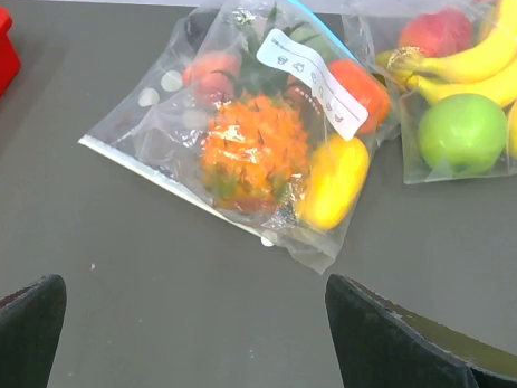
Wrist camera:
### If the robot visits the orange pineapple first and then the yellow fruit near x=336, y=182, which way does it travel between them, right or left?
right

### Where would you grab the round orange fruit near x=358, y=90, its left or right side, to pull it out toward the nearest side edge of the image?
right

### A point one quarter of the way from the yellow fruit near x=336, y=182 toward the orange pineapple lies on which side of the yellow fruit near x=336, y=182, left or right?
left

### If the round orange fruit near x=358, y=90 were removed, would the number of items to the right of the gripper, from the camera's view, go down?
yes

